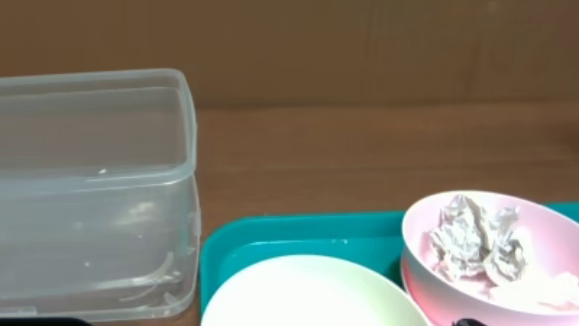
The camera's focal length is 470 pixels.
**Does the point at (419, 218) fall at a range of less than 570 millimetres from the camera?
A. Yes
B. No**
A

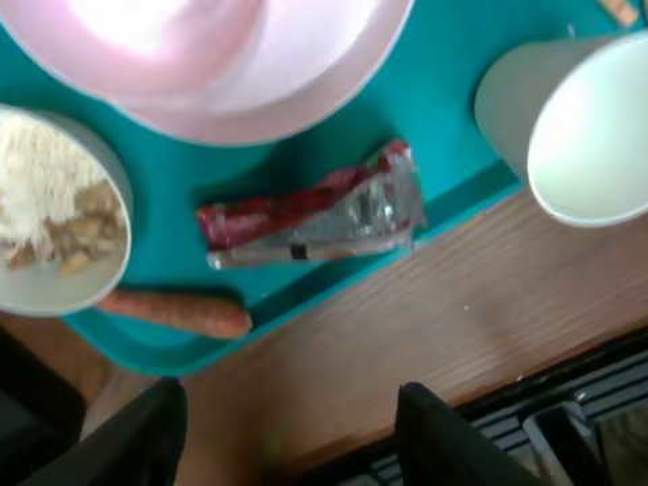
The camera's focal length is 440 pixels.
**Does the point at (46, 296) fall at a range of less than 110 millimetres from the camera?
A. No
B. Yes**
A

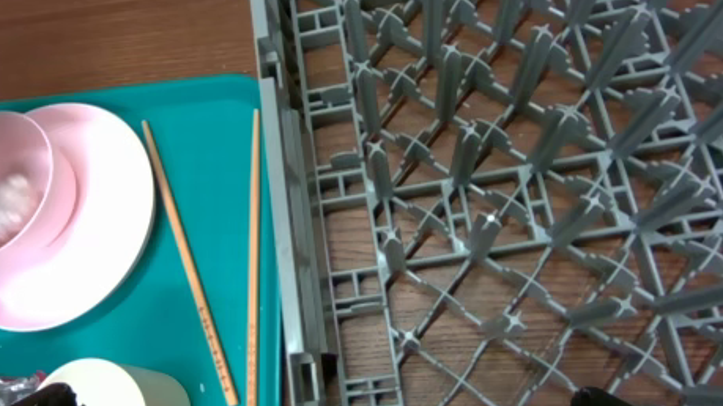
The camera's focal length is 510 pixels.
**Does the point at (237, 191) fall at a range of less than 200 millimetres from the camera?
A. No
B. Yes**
A

